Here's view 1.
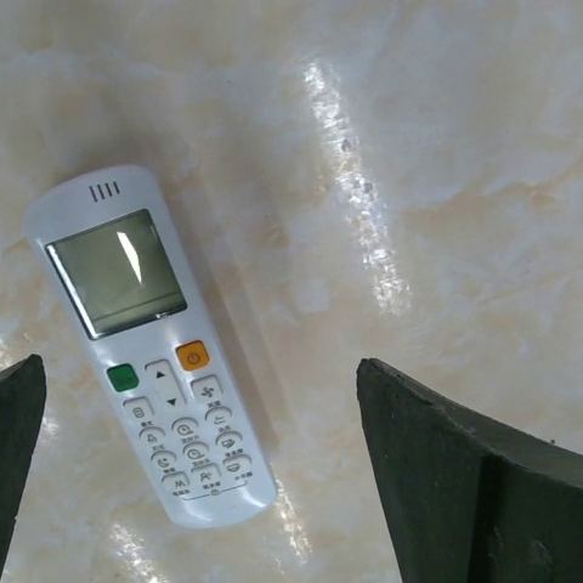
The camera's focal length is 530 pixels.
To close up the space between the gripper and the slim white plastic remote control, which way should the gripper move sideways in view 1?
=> Left.
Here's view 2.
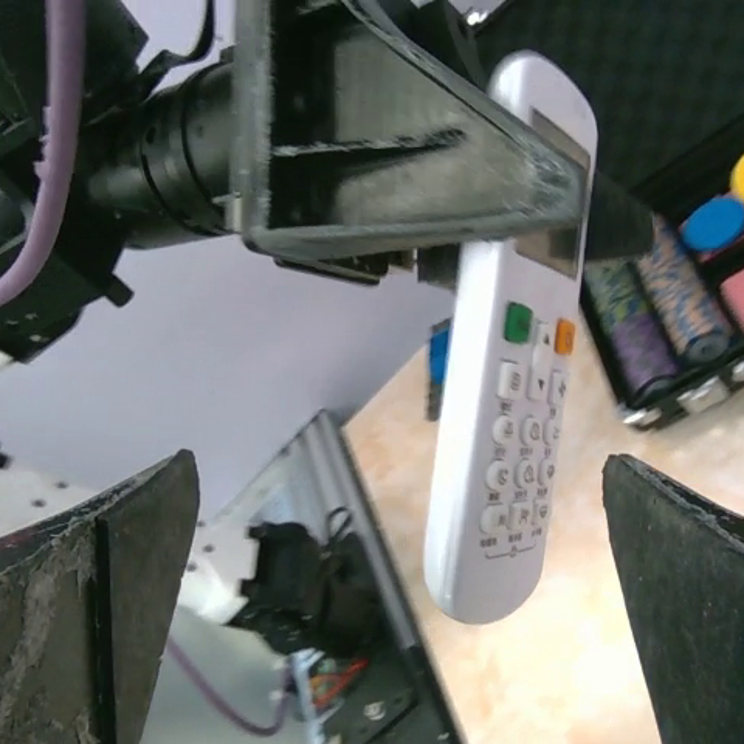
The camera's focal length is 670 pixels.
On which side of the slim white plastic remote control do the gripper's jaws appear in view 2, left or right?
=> Left.
